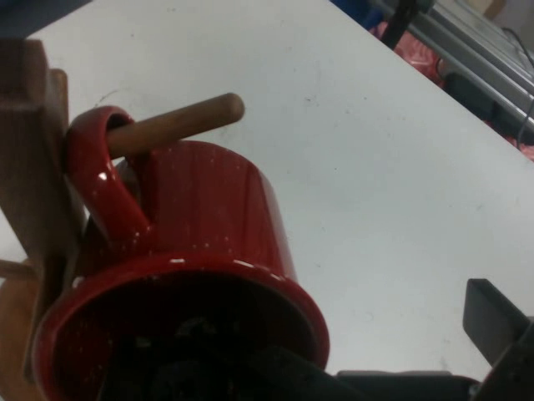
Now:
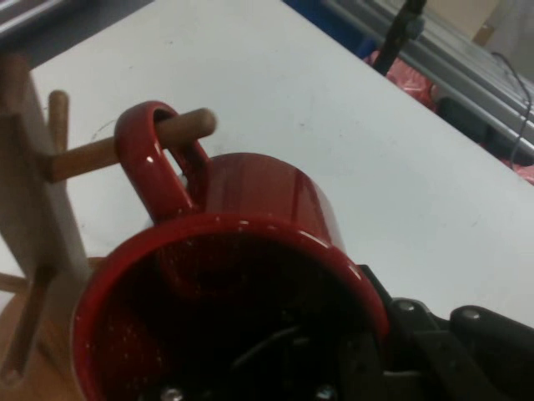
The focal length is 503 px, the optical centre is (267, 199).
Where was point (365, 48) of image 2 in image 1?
[372, 18]
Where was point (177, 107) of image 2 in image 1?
[181, 79]
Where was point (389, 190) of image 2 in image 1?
[395, 168]
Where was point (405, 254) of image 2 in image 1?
[409, 234]
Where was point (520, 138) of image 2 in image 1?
[528, 117]
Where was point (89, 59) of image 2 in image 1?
[91, 26]
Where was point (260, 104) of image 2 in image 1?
[267, 78]
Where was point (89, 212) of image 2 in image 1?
hidden
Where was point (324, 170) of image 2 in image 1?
[331, 147]
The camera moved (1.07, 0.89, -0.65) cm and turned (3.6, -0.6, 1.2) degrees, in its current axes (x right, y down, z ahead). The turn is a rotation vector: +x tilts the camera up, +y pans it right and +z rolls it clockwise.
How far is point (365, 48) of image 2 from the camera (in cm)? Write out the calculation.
In image 1: (372, 18)
Lens distortion: small
With the camera's turn undone = (372, 18) rotated by (-3.6, 0.6, -1.2) degrees = (372, 50)
Parallax in x = 372 − 365 = 7 px, too small to triangulate
Depth ≈ 80.1 cm
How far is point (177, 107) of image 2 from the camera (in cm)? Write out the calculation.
In image 1: (181, 79)
Lens distortion: small
With the camera's turn undone = (181, 79) rotated by (-3.6, 0.6, -1.2) degrees = (185, 114)
Parallax in x = 185 − 177 = 8 px, too small to triangulate
Depth ≈ 55.3 cm
